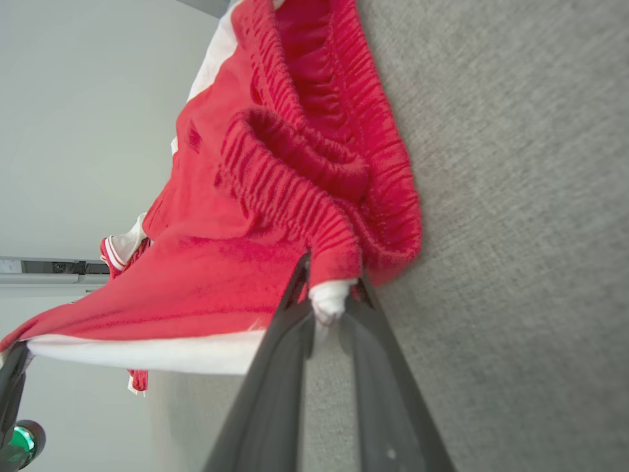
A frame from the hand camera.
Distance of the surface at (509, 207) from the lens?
8.0 cm.
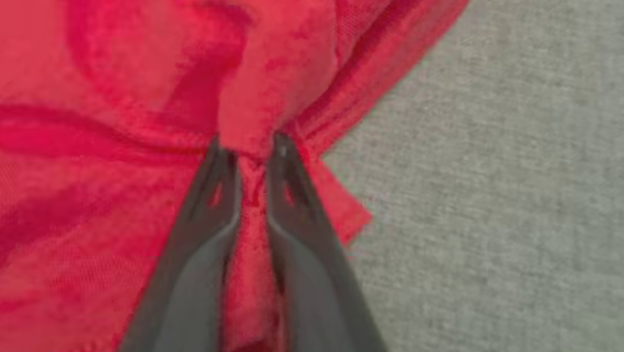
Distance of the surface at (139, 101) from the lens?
9.9 cm.
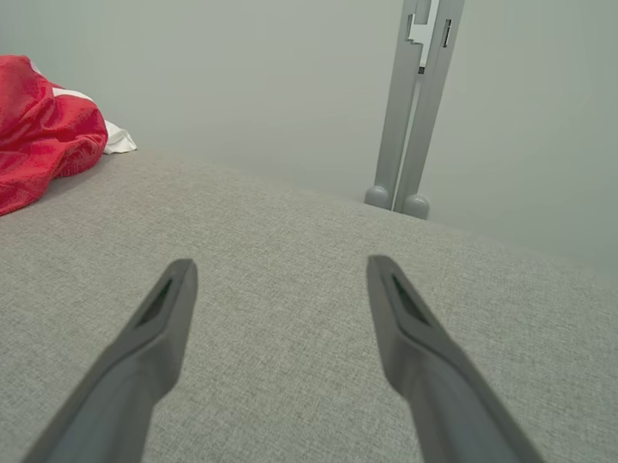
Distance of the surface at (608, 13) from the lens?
52.5 cm.
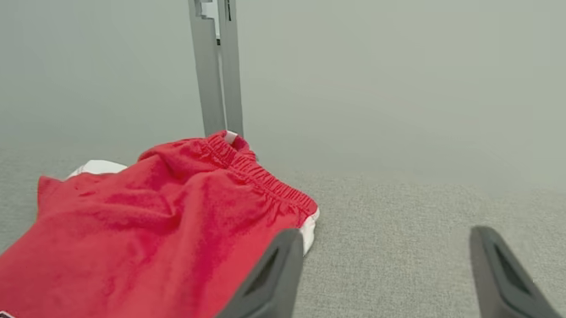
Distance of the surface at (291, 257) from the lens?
9.5 cm.
